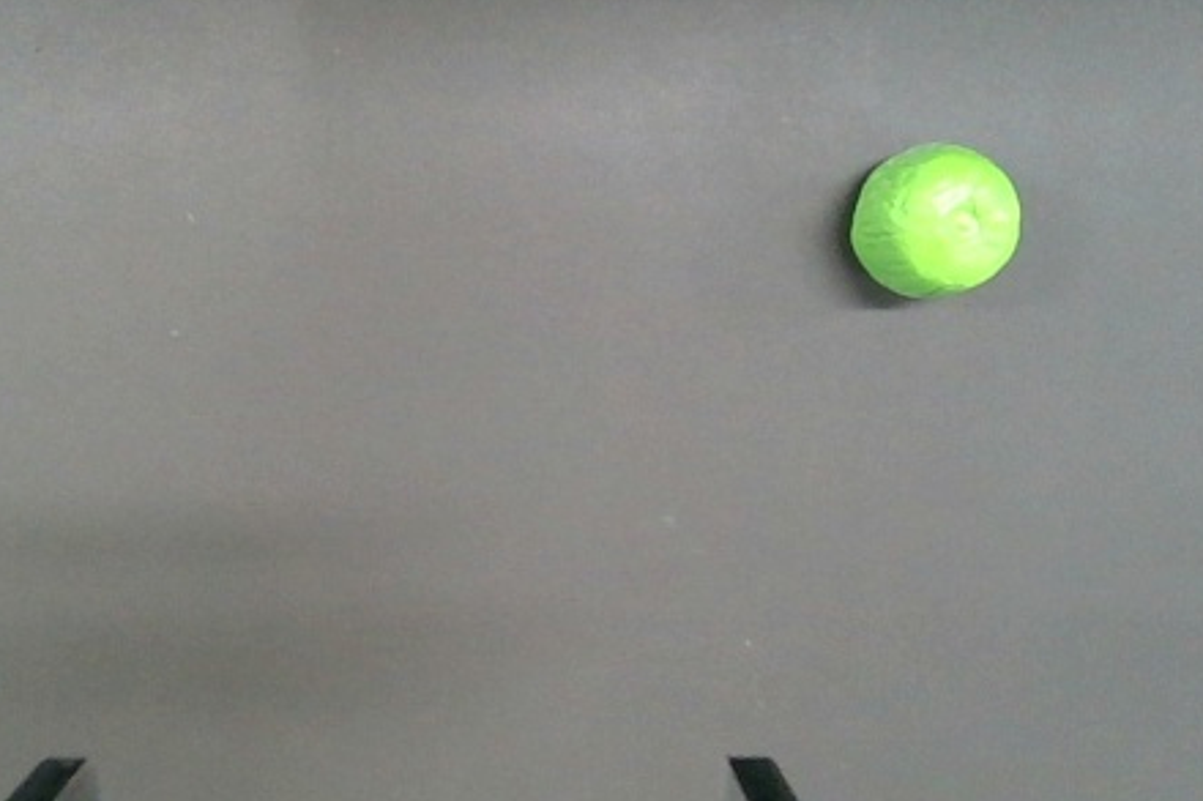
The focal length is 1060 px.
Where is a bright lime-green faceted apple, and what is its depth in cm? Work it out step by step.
Position in the image: (939, 211)
Endpoints: (935, 146), (935, 296)
Apparent size = 296 - 146 = 150 px
Actual size: about 7.1 cm
Depth = focal length * actual size / apparent size = 1060 * 7.1 / 150 = 50.2 cm
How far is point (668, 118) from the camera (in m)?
0.551
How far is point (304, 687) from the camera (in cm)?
61.3
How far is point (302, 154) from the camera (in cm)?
55.9
